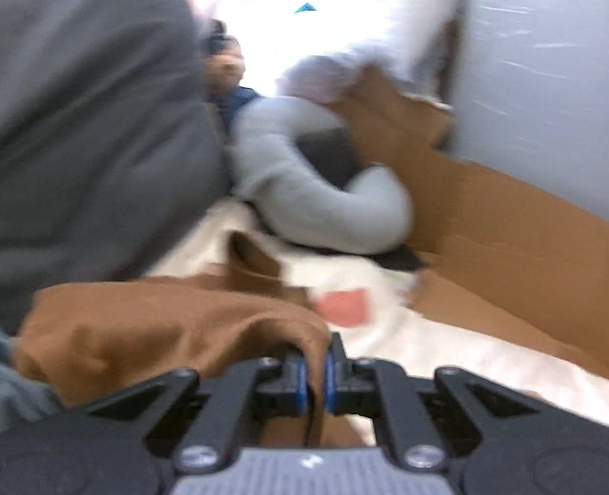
Input: How far off is point 316,73 from whoever took this picture? A rough figure will do.
Output: Point 316,73 sits about 0.58 metres away.
Input: Which has the larger depth value, point 532,159 or point 360,481?
Output: I think point 532,159.
Input: the depth at point 387,36? A rough figure will do.
Output: 0.51 metres.
